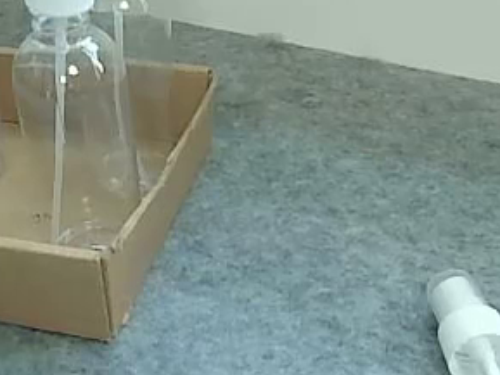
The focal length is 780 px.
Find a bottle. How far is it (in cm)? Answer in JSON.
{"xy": [70, 73], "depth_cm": 26.4}
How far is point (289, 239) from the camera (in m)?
0.331
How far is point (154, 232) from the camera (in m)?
0.314
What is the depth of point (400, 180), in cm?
36.1
